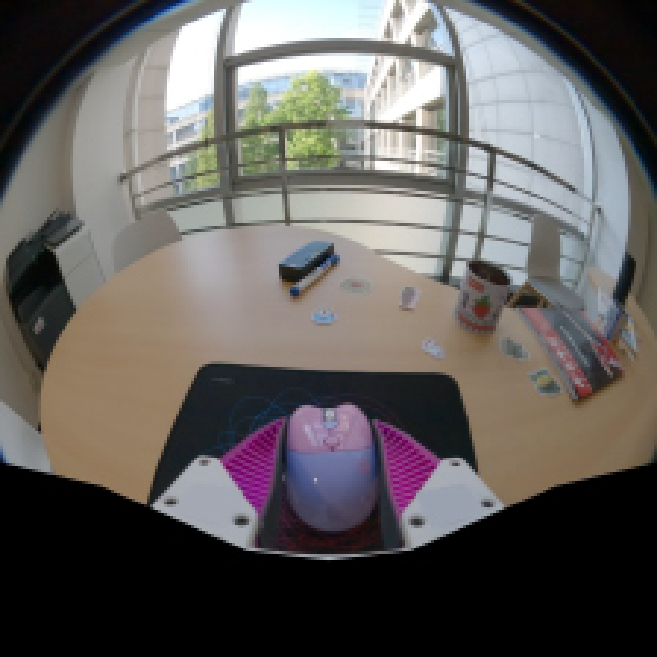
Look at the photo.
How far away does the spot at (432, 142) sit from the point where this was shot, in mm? 1176
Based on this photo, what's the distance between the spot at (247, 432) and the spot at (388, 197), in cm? 159.4
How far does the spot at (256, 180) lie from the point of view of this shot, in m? 1.451
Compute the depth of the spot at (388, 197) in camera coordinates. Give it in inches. 56.9
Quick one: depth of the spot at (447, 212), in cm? 146.4
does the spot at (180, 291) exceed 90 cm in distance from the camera No
